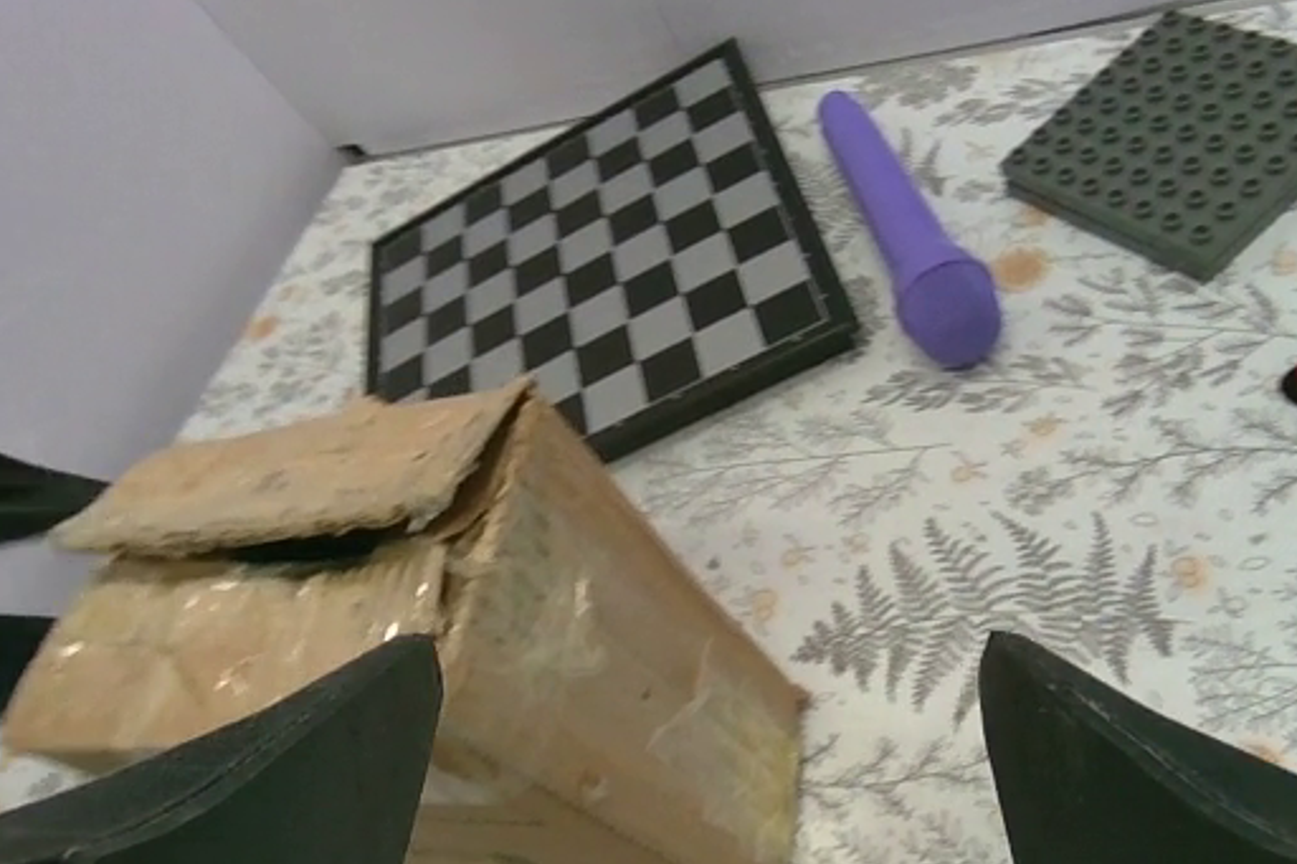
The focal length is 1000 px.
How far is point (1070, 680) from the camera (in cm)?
12.3
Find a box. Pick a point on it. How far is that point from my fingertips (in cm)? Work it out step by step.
Where the fingertips would meet: at (708, 658), depth ~ 14.9 cm
Box: at (619, 741), depth ~ 29.2 cm
Ahead = object depth - fingertip depth = 29.2 - 14.9 = 14.3 cm
Right of the fingertips ~ -2.7 cm
Down from the fingertips ~ 4.3 cm
Total distance = sqrt(ahead**2 + right**2 + down**2) = sqrt(14.3**2 + (-2.7)**2 + 4.3**2) = 15.2 cm
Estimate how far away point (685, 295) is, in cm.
57.3
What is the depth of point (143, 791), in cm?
8.7
